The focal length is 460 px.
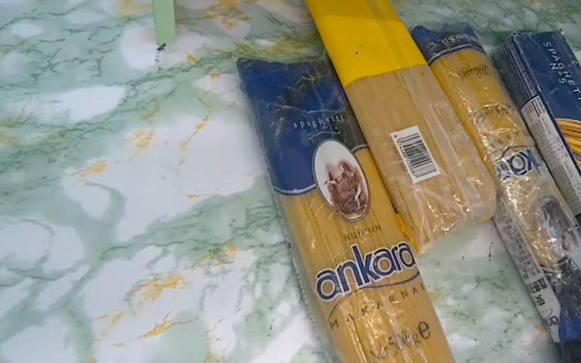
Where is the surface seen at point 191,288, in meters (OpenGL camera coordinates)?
(-0.057, -0.060, -0.295)

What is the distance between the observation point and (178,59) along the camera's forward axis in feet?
1.150

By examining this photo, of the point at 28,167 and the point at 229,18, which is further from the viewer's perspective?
the point at 229,18

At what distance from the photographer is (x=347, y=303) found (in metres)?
0.276

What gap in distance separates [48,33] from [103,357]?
20.8 centimetres

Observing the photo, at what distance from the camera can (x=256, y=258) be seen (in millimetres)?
309

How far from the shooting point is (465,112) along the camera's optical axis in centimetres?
34.8

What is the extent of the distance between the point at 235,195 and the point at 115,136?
0.087 meters

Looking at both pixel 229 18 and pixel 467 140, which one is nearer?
pixel 467 140

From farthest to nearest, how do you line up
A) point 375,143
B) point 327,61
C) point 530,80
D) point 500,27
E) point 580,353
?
point 500,27 → point 530,80 → point 327,61 → point 375,143 → point 580,353

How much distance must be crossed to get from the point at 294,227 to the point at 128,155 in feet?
0.389

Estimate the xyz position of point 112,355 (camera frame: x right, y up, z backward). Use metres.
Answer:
(-0.095, -0.089, -0.276)

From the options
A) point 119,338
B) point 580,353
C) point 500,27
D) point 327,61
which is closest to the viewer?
point 580,353

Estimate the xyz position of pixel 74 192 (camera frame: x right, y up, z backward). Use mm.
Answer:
(-129, -5, -304)

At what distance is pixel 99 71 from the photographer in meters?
0.336

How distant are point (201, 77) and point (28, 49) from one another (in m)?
0.112

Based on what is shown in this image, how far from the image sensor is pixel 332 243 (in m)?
0.287

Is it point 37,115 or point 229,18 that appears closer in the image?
point 37,115

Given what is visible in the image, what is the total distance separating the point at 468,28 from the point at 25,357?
1.231 ft

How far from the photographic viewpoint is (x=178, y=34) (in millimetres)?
358

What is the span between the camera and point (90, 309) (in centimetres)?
28.2

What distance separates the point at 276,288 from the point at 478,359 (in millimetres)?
148

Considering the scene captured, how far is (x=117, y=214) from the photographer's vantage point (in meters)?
0.304
